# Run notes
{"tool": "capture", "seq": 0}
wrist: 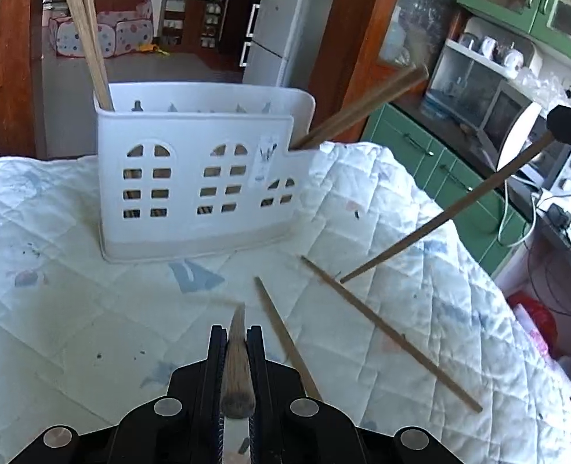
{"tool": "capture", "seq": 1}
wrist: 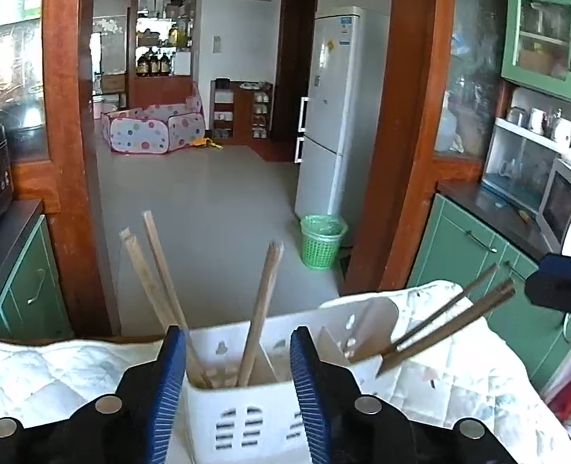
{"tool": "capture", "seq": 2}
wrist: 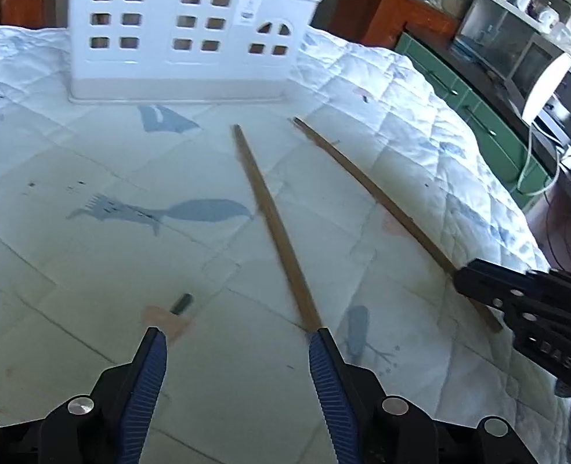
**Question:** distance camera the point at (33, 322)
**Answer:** 132 millimetres.

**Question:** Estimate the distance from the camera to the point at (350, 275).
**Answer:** 215 millimetres.

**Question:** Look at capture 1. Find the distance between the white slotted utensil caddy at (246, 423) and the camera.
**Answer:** 244 millimetres.

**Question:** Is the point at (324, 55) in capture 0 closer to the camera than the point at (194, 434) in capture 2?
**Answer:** No.

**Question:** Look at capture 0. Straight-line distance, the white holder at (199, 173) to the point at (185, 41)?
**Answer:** 4274 millimetres.

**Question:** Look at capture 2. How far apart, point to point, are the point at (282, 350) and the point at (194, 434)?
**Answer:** 60 millimetres.

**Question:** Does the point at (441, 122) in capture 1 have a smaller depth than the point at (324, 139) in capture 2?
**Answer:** No.

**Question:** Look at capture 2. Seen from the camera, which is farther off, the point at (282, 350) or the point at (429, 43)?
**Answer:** The point at (429, 43).

